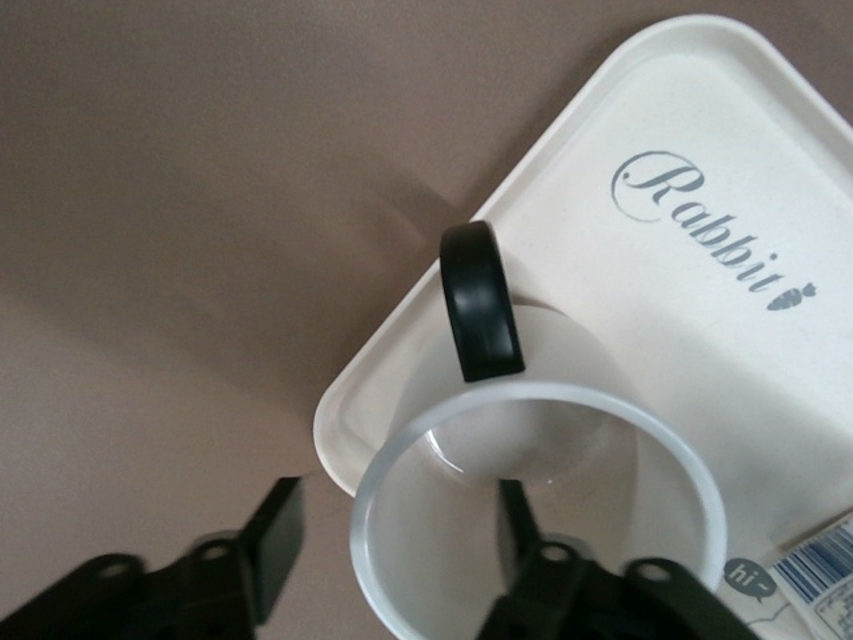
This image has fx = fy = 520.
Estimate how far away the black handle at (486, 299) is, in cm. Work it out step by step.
Actual span ≈ 1.6 cm
Edges: (446, 308), (509, 294)
Span in pixels = √((509 − 446)² + (308 − 294)²) = 65 px
Depth = focal length × actual span ÷ span in pixels = 520 × 1.6 ÷ 65 = 12.8 cm
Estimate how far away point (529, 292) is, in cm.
20.0
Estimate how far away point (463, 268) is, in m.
0.13
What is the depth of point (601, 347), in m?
0.20
